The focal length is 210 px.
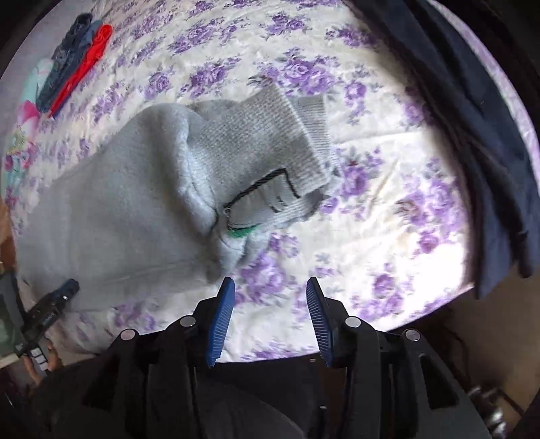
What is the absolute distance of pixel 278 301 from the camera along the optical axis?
16.5cm

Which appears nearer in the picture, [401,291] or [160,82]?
[401,291]

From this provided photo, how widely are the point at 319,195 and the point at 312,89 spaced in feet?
0.323

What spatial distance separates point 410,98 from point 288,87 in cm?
11.7

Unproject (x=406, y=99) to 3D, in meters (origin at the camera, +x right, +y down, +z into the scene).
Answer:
(0.125, -0.120, 0.133)

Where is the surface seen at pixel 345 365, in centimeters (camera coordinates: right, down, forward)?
(2.8, 5.2, 6.3)

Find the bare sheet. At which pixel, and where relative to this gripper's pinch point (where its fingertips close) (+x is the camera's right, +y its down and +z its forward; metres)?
(371, 220), offset (0.076, -0.044, 0.017)

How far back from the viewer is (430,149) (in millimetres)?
131

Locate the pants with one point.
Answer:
(118, 209)

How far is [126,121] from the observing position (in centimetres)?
19.2

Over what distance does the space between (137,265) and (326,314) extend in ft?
0.598

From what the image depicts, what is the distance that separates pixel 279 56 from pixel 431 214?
0.203m

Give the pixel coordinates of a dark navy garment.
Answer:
(473,134)

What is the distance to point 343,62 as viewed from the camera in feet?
0.467

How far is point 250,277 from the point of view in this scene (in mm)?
167

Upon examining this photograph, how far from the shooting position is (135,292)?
0.182 metres

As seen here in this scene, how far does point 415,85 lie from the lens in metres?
0.130

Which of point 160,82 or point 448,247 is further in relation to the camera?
point 160,82

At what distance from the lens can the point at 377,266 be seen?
0.485 ft

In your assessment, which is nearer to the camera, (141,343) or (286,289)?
(141,343)

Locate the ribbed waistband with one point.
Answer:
(287, 142)
